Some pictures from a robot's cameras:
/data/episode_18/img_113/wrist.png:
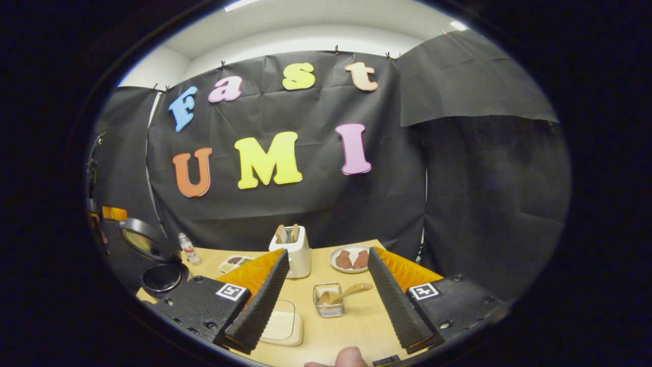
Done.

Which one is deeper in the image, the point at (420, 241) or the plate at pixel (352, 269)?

The point at (420, 241)

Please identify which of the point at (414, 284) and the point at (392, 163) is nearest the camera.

The point at (414, 284)

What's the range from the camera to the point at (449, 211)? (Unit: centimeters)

70.9 centimeters

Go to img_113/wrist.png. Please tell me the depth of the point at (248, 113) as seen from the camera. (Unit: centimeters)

78.8 centimeters

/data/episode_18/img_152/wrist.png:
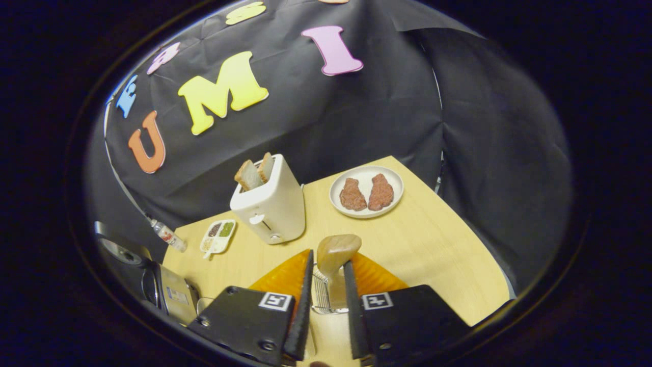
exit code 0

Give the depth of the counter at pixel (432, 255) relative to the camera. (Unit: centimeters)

23.3 centimeters

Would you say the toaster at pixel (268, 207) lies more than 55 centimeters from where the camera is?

Nope

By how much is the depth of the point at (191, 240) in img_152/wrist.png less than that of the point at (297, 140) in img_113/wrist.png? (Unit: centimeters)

37.8 centimeters

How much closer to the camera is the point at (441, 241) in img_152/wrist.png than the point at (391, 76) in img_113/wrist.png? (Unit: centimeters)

62.1 centimeters

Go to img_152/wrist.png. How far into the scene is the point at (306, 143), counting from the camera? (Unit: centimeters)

61.1 centimeters

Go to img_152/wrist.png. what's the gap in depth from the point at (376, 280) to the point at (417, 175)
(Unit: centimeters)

70.8 centimeters

